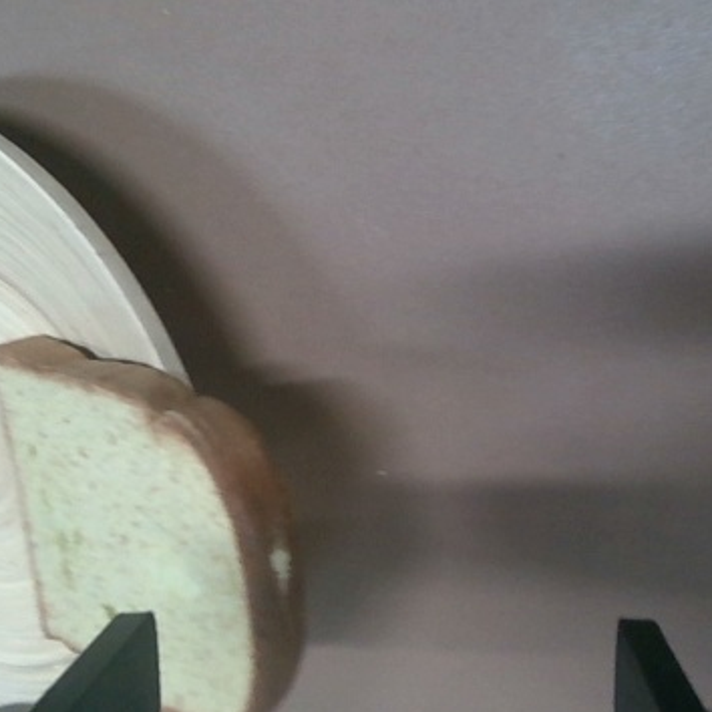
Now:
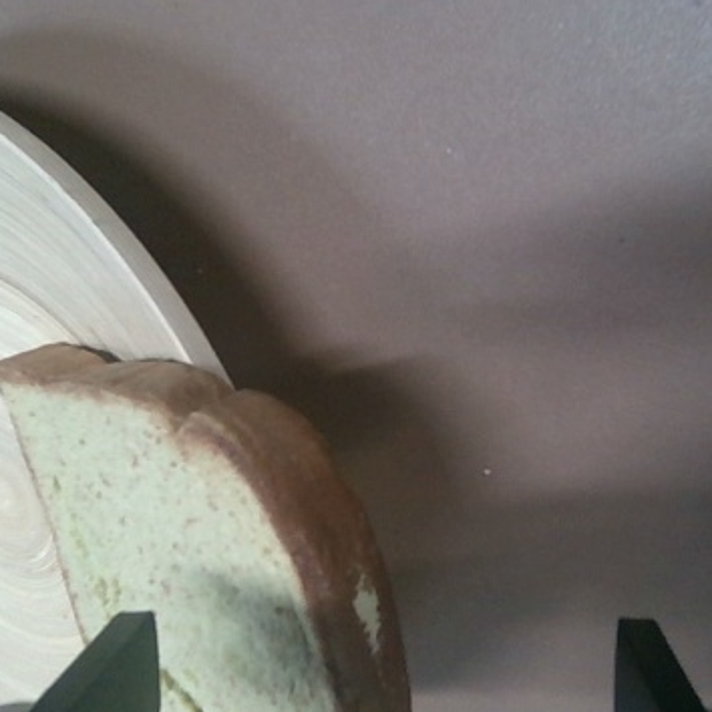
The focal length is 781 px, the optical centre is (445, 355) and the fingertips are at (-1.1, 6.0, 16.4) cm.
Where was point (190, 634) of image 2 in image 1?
[139, 576]
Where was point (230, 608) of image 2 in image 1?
[176, 556]
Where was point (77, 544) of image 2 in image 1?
[43, 501]
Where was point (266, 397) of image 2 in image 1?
[221, 403]
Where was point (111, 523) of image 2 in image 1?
[81, 486]
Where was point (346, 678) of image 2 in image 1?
[261, 610]
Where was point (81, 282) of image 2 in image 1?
[72, 290]
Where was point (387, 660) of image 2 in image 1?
[291, 600]
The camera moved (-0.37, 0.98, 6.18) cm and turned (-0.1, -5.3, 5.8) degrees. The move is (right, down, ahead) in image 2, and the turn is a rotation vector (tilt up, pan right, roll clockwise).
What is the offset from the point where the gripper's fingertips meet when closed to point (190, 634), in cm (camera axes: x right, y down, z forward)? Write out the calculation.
In image 1: (139, 576)
Lens distortion: small
Corrected for the turn = (139, 576) rotated by (0.1, 5.3, -5.8) degrees = (242, 593)
Parallax in x = 242 − 190 = 52 px
Pixels from centre = 242 − 445 = -203 px
Depth = (focal length × move right − pixels from centre × move ahead) ÷ parallax = (781 × (-0.37) − (-203) × 6.18) ÷ 52 = (-288.97 − (-1254.54)) ÷ 52 = 965.57 ÷ 52 = 18.6 cm
Right of the camera = (x − centre x) × depth ÷ focal length = (190 − 445) × 18.6 ÷ 781 = -6.1 cm
Down from the camera = (y − centre y) × depth ÷ focal length = (634 − 355) × 18.6 ÷ 781 = 6.6 cm
Offset = (right, down, depth) − fingertips = (-6.1, 6.6, 18.6) − (-1.1, 6.0, 16.4) = (-5.0, 0.6, 2.2) cm
If I closed now, would that point be between the fingertips? no
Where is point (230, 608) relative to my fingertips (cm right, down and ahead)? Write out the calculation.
In image 1: (176, 556)
Lens distortion: small
Corrected for the turn = (176, 556) rotated by (0.1, 5.3, -5.8) degrees = (275, 571)
Parallax in x = 275 − 230 = 45 px
Pixels from centre = 275 − 445 = -170 px
Depth = (focal length × move right − pixels from centre × move ahead) ÷ parallax = (781 × (-0.37) − (-170) × 6.18) ÷ 45 = (-288.97 − (-1050.6)) ÷ 45 = 761.63 ÷ 45 = 16.9 cm
Right of the camera = (x − centre x) × depth ÷ focal length = (230 − 445) × 16.9 ÷ 781 = -4.7 cm
Down from the camera = (y − centre y) × depth ÷ focal length = (608 − 355) × 16.9 ÷ 781 = 5.5 cm
Offset = (right, down, depth) − fingertips = (-4.7, 5.5, 16.9) − (-1.1, 6.0, 16.4) = (-3.6, -0.5, 0.5) cm
If I closed now, would that point be between the fingertips? maybe
